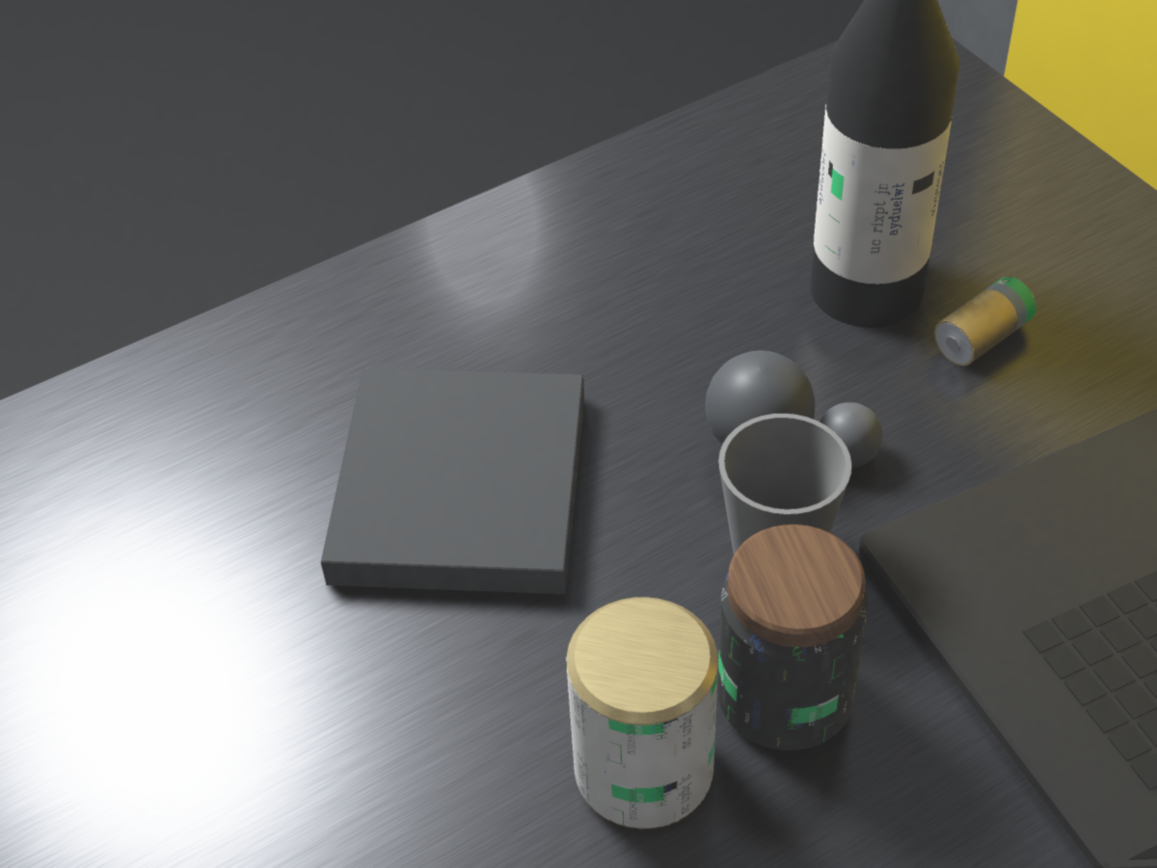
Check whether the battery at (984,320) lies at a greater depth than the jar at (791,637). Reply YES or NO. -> YES
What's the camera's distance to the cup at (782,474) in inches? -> 39.0 in
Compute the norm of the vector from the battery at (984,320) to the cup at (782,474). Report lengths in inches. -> 7.5 in
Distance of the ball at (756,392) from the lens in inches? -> 39.6 in
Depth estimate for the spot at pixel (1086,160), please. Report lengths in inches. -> 48.3 in
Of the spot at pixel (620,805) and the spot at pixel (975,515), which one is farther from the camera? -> the spot at pixel (975,515)
